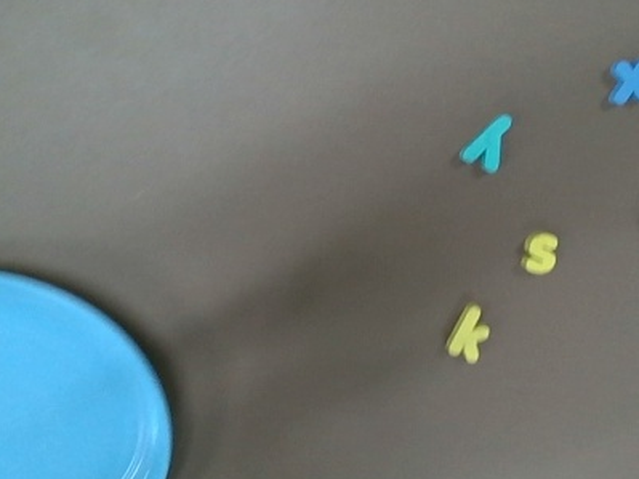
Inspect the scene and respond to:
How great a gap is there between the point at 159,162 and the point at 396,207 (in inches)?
5.34

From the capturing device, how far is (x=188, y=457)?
388 millimetres

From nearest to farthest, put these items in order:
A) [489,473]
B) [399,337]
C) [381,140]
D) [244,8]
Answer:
1. [244,8]
2. [381,140]
3. [399,337]
4. [489,473]

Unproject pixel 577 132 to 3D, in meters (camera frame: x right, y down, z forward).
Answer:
(0.156, -0.065, 0.369)

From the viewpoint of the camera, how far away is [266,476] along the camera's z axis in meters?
0.396

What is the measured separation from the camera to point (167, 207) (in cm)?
35.4

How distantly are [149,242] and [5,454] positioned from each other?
0.503 feet

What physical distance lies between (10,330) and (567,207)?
0.334m

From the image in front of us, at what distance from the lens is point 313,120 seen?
1.155 ft

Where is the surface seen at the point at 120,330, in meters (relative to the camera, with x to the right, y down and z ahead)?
(-0.115, 0.054, 0.366)

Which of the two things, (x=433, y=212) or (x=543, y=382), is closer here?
(x=433, y=212)

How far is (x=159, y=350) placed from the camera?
37.1 centimetres

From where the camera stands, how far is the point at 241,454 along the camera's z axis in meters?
0.391

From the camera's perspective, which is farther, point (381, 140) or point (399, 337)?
point (399, 337)

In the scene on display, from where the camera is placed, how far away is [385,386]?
39.2 centimetres

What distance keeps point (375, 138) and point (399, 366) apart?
0.143m

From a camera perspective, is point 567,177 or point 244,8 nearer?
point 244,8

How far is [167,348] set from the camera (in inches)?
14.61

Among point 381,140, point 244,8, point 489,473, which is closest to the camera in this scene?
point 244,8

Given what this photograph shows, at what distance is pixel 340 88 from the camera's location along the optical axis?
13.78 inches

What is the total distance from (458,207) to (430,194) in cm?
2.0

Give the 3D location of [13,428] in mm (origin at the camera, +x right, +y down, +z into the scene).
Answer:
(-178, 110, 364)

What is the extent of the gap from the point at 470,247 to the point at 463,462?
0.152 meters
